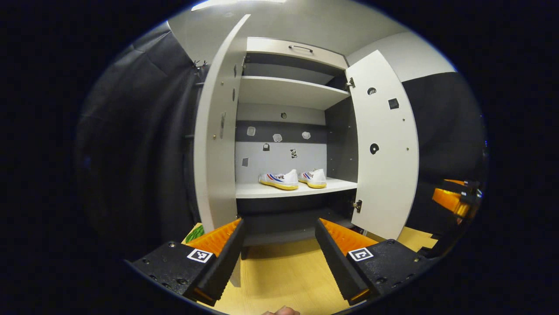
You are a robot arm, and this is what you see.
Camera-to-striped shoe at (279,179) range? Give it in inches. A rough figure will do. Answer: 18 inches
Camera-to-pixel (226,89) range? Give it in inches. A rough figure will do. Answer: 8 inches
Camera-to-pixel (241,130) range? Give it in inches. A rough figure will do. Answer: 25 inches
Camera-to-pixel (208,137) range? Give it in inches. A rough figure will do. Answer: 6 inches
Camera-to-pixel (341,74) range? Give it in inches. A rough figure will do. Answer: 21 inches
